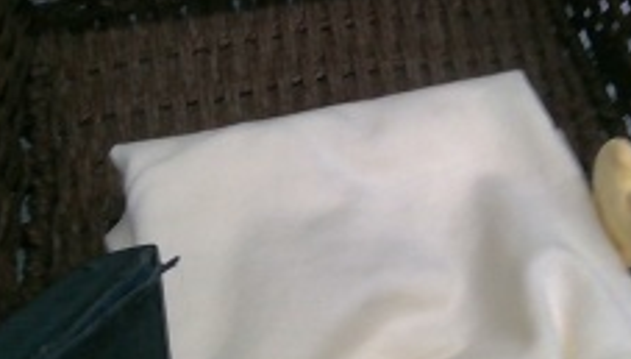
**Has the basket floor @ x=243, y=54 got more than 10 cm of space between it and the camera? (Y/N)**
Y

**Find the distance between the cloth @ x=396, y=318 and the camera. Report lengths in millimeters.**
182 mm

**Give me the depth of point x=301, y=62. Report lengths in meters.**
0.28 m

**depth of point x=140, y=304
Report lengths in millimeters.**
82 mm

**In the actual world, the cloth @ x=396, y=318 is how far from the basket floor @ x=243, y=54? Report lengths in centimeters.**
15 cm

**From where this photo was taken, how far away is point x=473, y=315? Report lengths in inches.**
7 in

